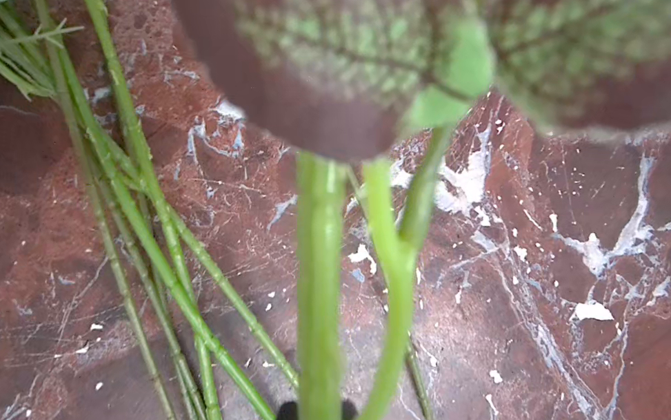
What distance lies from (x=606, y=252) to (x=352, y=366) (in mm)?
173

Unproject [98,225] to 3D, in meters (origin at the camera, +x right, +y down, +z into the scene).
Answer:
(-0.111, 0.006, 0.214)

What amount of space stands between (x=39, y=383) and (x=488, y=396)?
234 mm

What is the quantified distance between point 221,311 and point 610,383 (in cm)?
24.2

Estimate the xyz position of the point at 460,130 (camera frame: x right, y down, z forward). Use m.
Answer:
(0.071, -0.043, 0.266)

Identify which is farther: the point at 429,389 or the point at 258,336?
the point at 429,389

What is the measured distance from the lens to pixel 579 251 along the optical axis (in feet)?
0.956

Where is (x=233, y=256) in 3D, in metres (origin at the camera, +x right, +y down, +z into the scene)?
(-0.052, 0.021, 0.236)

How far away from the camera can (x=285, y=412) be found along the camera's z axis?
0.305 feet

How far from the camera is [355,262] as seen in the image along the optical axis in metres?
0.253

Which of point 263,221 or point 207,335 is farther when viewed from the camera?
point 263,221

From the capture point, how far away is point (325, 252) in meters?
0.073

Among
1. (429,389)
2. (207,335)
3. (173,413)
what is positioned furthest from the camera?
(429,389)

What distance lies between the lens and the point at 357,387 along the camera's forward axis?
25.7 centimetres

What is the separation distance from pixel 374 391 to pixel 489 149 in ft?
0.683

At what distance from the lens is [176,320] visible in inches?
9.04

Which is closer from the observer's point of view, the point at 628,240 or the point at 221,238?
the point at 221,238

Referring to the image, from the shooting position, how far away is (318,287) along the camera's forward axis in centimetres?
7.5

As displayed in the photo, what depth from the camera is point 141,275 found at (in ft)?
0.731

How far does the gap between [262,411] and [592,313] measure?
0.205 meters

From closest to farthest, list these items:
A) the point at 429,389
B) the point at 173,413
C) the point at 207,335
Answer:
the point at 207,335 < the point at 173,413 < the point at 429,389

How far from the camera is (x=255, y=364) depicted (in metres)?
0.242
